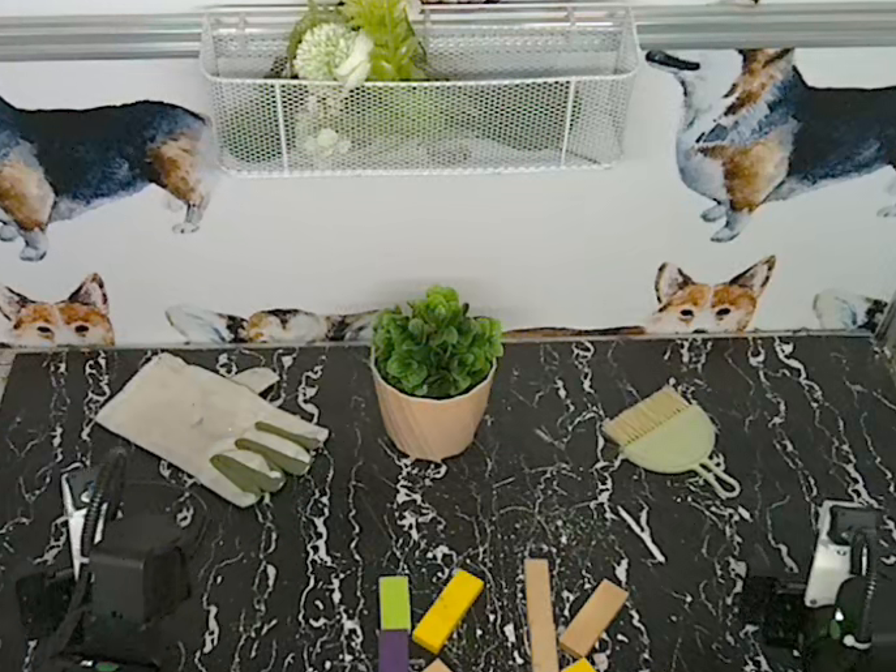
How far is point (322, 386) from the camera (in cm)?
120.4
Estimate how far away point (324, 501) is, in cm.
108.7
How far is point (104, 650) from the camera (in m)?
0.696
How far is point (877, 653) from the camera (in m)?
0.705
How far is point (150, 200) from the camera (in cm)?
110.9
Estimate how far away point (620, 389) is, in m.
1.199
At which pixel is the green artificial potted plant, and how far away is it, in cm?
(437, 345), 102.8 cm
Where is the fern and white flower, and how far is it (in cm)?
(365, 31), 83.4 cm
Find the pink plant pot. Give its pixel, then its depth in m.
(437, 431), 1.063 m
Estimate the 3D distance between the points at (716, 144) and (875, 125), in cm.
17.0
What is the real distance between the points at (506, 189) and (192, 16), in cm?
39.6
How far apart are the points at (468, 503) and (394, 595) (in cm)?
15.0
